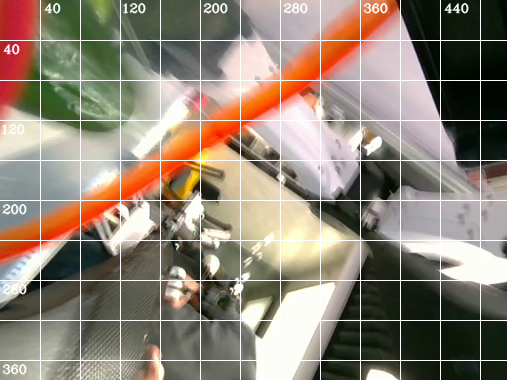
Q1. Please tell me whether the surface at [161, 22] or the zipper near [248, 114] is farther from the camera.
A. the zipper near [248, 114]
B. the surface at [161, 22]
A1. B

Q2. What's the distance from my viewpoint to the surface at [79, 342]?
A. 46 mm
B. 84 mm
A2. B

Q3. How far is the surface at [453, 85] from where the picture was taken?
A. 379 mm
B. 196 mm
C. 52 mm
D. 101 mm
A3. D

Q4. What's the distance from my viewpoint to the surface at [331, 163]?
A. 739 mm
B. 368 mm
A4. B

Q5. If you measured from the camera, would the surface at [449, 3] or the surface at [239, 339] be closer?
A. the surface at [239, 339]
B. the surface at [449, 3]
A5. B

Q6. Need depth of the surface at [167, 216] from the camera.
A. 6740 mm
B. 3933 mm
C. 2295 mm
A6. C

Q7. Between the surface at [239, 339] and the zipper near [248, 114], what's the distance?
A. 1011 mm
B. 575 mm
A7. A

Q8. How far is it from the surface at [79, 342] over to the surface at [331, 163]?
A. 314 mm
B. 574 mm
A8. A

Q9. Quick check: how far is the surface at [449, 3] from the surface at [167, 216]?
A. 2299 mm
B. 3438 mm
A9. A

